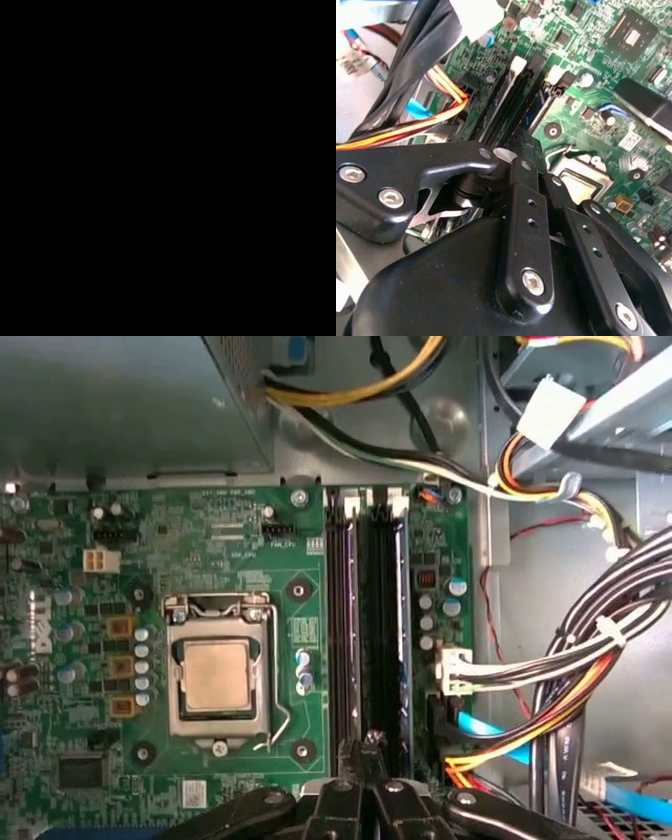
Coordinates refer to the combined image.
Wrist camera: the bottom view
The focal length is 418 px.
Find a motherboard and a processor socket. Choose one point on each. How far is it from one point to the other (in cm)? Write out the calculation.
Motherboard: at (126, 555), depth ≈ 19.6 cm
Processor socket: at (217, 677), depth ≈ 19.0 cm
Gap across the image ≈ 7.2 cm
Depth gap = 19.6 - 19.0 = 0.6 cm
Total distance = √(gap across the image² + depth gap²) = √(7.2² + 0.6²) = 7.2 cm
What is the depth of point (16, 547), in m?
0.196
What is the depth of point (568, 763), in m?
0.141
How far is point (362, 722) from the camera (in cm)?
18.8
